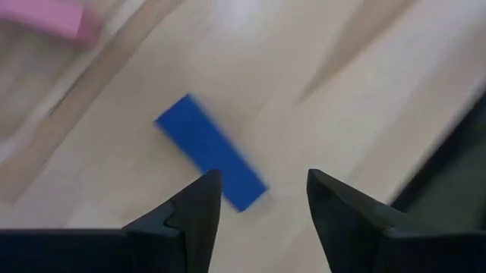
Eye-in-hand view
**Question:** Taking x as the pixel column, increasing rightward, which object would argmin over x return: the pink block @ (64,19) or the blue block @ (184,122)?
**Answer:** The pink block

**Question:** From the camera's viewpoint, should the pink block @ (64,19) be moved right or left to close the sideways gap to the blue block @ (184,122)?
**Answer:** Right

